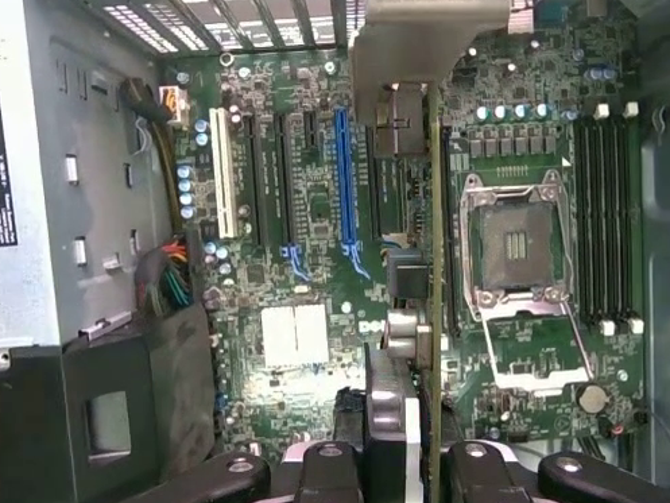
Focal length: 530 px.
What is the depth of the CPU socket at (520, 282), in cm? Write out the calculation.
True size ~ 13.7 cm
Opposite edges: (508, 187), (536, 393)
Size in pixels = sqrt((536 - 508)**2 + (393 - 187)**2) = 208 px
Distance from the camera = focal length * true size / size in pixels = 530 * 13.7 / 208 = 34.9 cm
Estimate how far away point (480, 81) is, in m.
0.363
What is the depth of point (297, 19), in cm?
30.6
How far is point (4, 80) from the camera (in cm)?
21.6
